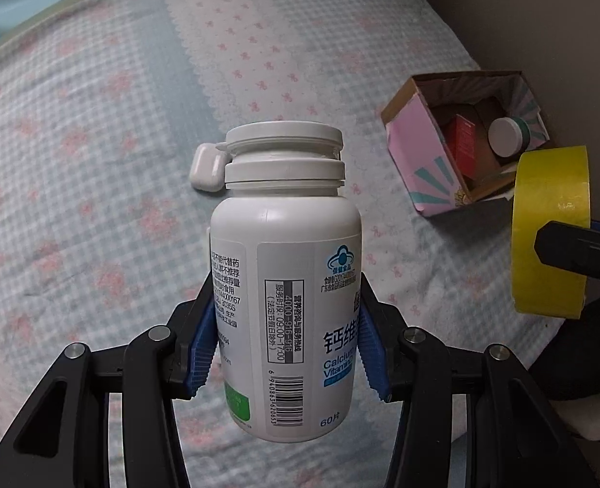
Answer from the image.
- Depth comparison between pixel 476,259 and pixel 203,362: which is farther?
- Pixel 476,259.
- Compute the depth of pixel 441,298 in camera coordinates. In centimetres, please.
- Around 38.4cm.
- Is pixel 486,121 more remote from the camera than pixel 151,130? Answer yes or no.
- Yes.
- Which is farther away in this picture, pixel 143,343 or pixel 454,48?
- Pixel 454,48.
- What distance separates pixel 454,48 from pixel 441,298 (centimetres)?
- Around 51.1cm.
